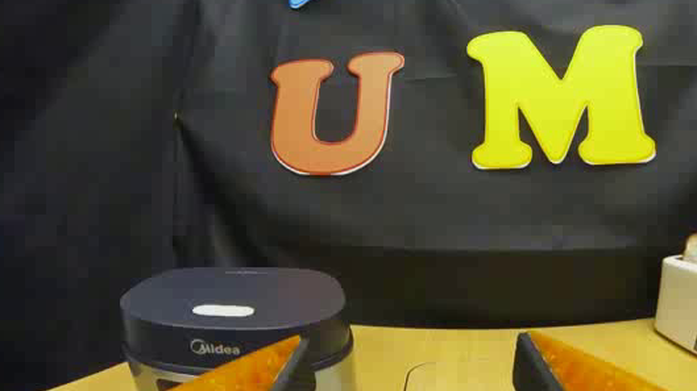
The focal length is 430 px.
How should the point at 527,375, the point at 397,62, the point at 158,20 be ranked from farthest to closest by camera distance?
the point at 158,20 → the point at 397,62 → the point at 527,375

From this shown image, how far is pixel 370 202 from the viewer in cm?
79.1

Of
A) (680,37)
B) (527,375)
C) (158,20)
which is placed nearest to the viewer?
(527,375)

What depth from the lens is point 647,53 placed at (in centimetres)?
53.7

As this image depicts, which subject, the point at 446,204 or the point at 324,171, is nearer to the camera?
the point at 446,204

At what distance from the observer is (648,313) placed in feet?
1.92

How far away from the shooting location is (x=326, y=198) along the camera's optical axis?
828 mm

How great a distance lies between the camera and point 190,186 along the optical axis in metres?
0.97

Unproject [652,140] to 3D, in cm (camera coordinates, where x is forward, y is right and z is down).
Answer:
(54.8, 49.6, -9.7)

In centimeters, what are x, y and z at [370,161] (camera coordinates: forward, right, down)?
(80.4, 4.3, -7.5)

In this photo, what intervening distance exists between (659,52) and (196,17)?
111.6cm

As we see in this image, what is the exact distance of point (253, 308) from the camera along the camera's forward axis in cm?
33.0

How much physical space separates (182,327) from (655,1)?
0.86m

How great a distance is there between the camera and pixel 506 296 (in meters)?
0.69

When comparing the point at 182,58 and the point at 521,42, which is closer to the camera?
the point at 521,42

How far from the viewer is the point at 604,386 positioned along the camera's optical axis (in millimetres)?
93

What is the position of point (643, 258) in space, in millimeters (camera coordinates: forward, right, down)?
(574, 492, 135)

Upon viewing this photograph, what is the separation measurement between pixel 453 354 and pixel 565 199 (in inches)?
13.69

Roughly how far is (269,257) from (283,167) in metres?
0.22

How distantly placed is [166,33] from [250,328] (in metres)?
0.98

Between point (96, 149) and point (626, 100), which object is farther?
point (96, 149)

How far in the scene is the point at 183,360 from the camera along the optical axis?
0.27 metres

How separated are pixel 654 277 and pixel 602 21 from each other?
1.742 ft
